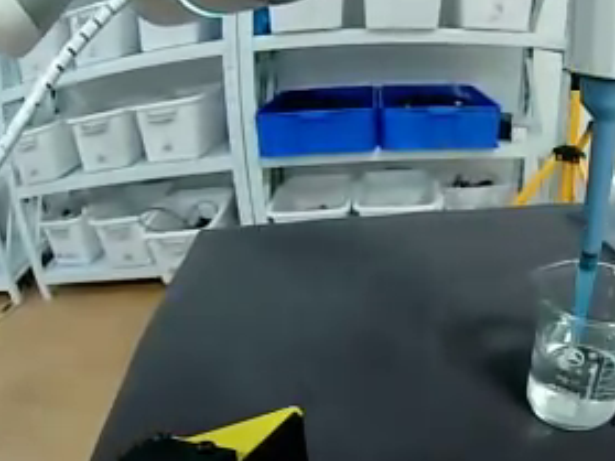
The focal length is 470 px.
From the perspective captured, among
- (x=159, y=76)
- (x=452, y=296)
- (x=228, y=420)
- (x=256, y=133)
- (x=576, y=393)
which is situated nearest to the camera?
(x=576, y=393)

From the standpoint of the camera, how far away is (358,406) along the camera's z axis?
0.873ft

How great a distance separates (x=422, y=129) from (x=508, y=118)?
0.375 metres

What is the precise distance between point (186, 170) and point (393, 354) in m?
1.545

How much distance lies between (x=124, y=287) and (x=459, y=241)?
74.51 inches

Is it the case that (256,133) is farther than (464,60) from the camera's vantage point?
No

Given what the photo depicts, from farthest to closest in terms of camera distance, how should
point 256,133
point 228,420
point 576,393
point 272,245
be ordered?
1. point 256,133
2. point 272,245
3. point 228,420
4. point 576,393

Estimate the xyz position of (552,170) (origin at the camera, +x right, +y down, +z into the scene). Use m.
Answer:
(0.884, -0.231, 1.529)

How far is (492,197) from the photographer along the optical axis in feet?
6.087

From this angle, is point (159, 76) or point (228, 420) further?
point (159, 76)

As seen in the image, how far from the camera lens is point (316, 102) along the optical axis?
1968 mm

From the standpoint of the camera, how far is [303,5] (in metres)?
1.413

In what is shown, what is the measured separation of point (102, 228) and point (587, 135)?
2051 mm

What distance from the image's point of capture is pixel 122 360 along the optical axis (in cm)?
156.5

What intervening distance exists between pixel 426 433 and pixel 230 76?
4.987 feet

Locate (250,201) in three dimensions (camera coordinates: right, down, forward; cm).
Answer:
(-22.0, -10.7, 175.5)

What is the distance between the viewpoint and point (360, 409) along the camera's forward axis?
10.36 inches

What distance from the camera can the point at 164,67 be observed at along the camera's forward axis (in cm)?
204.0

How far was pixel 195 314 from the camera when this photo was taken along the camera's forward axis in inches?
15.09

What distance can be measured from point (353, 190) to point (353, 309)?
1531 mm

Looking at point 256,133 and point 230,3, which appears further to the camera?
point 256,133

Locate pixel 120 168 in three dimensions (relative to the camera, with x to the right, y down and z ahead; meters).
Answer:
(-0.782, -0.245, 1.780)

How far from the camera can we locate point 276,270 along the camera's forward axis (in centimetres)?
43.6
